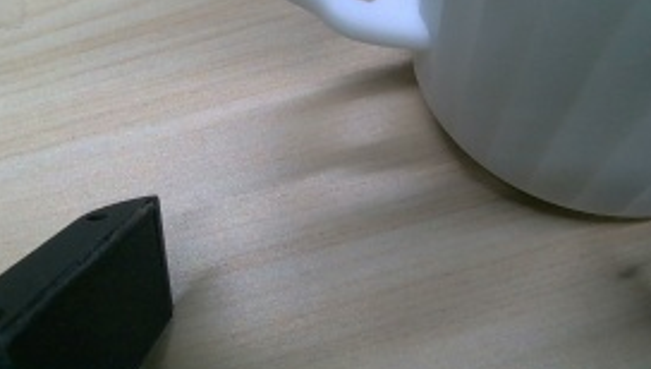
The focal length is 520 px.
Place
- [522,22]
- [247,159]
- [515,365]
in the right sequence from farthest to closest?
1. [247,159]
2. [515,365]
3. [522,22]

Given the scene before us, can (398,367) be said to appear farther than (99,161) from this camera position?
No

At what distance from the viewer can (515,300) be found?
9.5 cm

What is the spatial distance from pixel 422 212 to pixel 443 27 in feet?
0.122

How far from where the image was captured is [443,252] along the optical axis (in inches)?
3.94

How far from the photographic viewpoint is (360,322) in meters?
0.095

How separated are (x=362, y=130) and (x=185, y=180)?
1.55 inches

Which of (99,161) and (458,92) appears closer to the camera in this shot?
(458,92)

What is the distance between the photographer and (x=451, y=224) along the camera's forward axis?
103 mm

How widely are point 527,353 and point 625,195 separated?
33 millimetres

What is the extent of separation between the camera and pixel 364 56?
125 millimetres

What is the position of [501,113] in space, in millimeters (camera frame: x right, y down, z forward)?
(29, -12, 83)

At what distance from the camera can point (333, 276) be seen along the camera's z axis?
0.100 m

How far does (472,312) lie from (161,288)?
0.179 feet

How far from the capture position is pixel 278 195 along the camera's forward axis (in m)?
0.109

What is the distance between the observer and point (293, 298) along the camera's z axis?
0.098 metres

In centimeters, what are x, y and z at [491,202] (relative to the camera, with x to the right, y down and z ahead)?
(3.4, 0.4, 10.4)

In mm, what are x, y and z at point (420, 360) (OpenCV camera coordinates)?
(17, 31, 91)

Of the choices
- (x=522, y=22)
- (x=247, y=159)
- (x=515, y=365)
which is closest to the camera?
(x=522, y=22)

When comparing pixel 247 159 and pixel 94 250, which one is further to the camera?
pixel 247 159

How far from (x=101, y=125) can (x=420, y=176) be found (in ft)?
0.235

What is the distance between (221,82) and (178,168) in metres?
0.024

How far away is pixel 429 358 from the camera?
0.299ft
